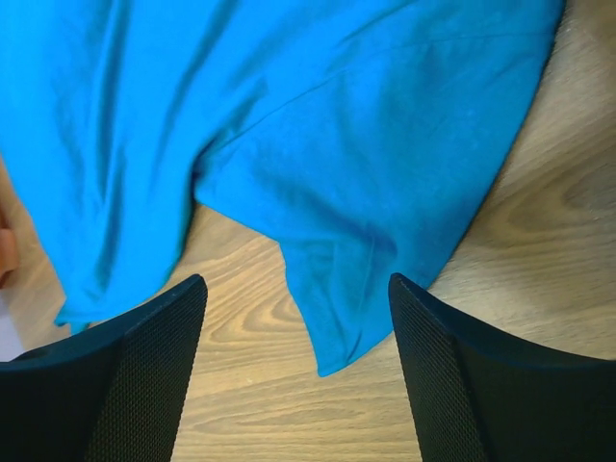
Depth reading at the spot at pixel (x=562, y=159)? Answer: 140 mm.
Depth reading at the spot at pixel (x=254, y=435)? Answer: 302 mm.
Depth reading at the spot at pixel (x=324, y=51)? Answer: 187 mm.
